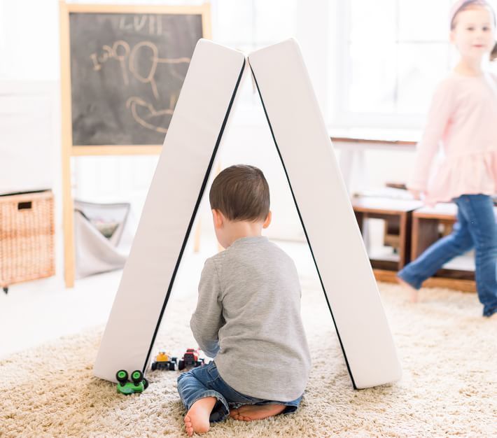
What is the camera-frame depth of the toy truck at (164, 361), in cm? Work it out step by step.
Edges: (151, 363), (177, 363)
Physical size across the view ≈ 7.6 cm
Apparent size = 177 - 151 = 26 px
Focal length ≈ 640 px
Distance from the camera = focal length * physical size / apparent size = 640 * 7.6 / 26 = 187.1 cm
